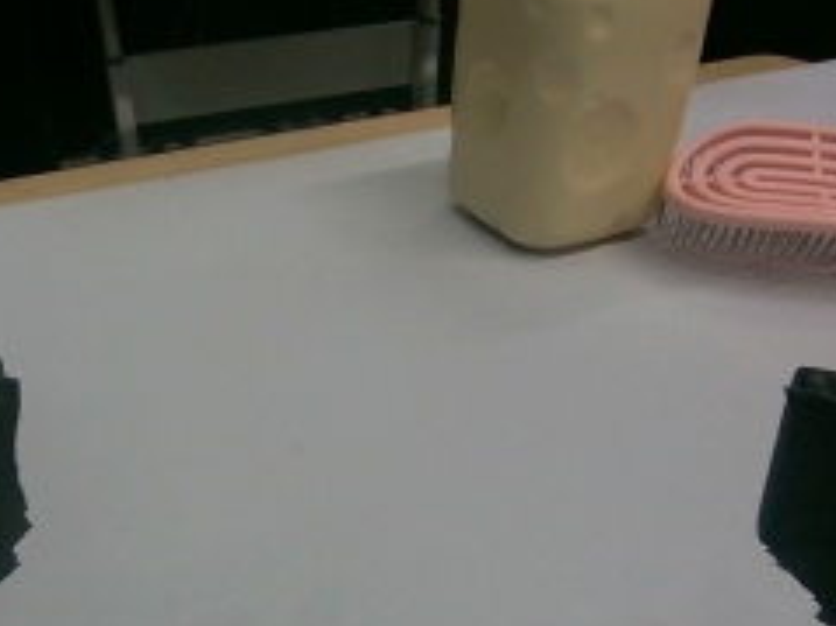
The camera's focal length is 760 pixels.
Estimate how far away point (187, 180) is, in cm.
42.8
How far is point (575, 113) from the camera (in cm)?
30.2
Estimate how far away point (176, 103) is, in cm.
172.6
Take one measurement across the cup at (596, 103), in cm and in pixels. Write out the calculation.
Physical size ≈ 9.8 cm
Endpoints: (452, 93), (682, 109)
Size in pixels = √((682 - 452)² + (109 - 93)²) = 231 px
